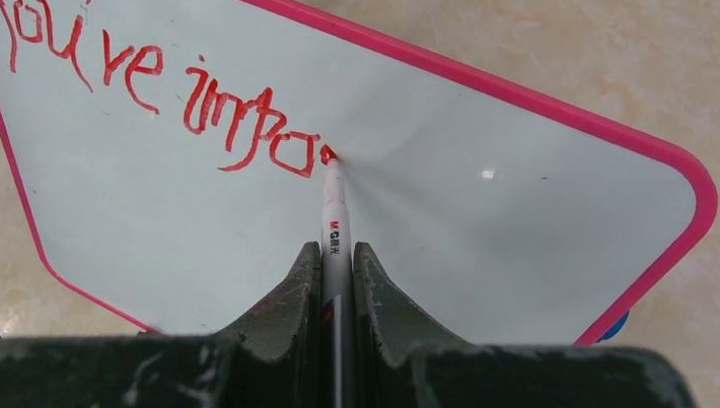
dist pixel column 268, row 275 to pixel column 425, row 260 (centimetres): 10
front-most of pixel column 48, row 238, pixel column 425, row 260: pixel column 425, row 260
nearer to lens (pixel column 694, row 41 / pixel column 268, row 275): pixel column 268, row 275
